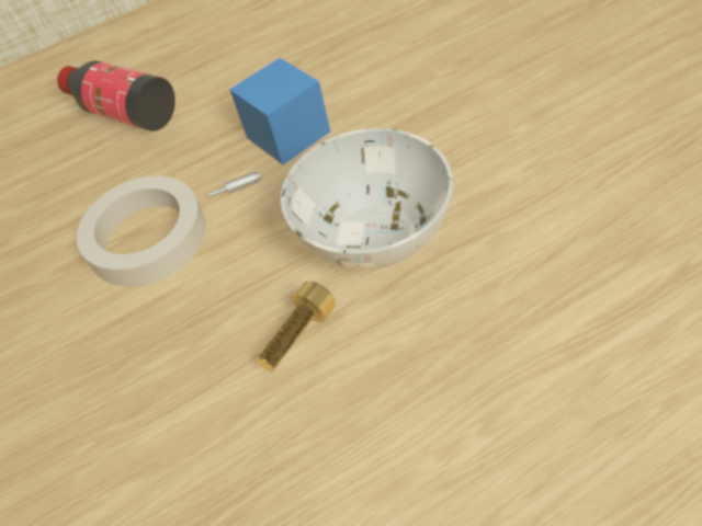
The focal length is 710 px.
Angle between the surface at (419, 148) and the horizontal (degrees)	78°
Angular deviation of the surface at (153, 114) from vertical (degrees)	0°
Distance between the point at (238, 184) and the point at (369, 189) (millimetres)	124 mm
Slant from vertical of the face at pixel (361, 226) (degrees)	90°
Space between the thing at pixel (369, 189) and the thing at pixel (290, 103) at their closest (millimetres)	67 mm
